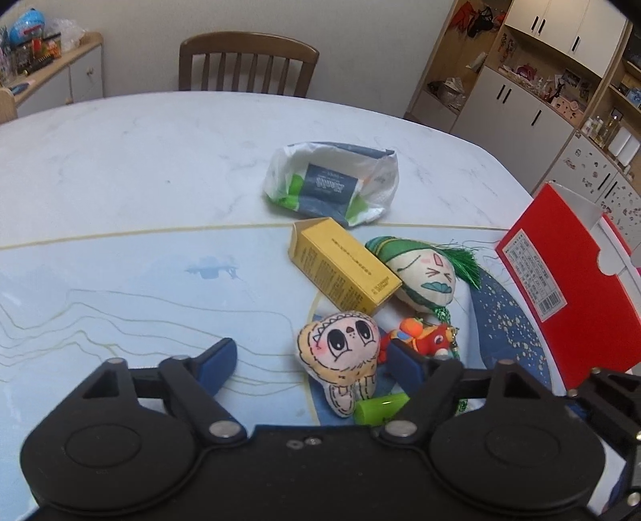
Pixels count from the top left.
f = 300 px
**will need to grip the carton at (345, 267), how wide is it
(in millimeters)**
42

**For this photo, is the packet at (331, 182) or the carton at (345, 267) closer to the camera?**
carton

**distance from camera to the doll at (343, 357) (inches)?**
5.8

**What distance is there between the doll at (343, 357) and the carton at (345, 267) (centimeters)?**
6.0

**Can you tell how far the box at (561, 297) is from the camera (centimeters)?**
22.4

